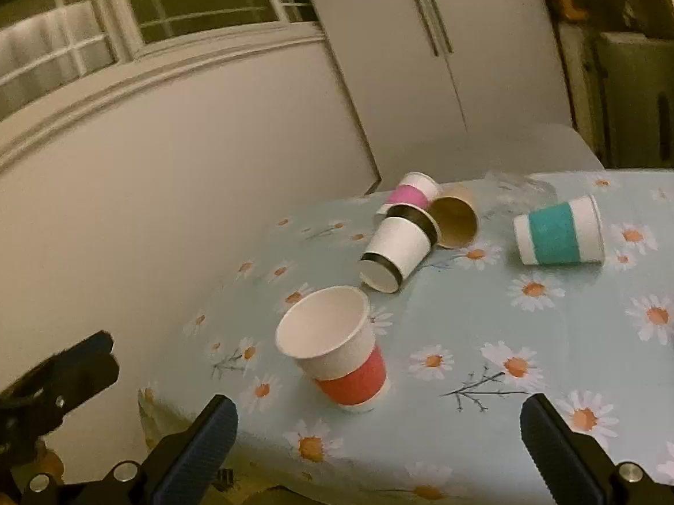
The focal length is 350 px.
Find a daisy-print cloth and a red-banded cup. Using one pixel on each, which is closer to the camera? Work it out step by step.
Daisy-print cloth: pixel (481, 331), depth ≈ 31.7 cm
Red-banded cup: pixel (327, 333), depth ≈ 25.3 cm
Comparison: 25.3 < 31.7
Closer to the camera: red-banded cup
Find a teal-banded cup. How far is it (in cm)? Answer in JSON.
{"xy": [564, 232], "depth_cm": 30.5}
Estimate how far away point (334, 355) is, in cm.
23.5
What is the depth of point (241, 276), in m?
0.589
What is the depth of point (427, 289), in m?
0.392
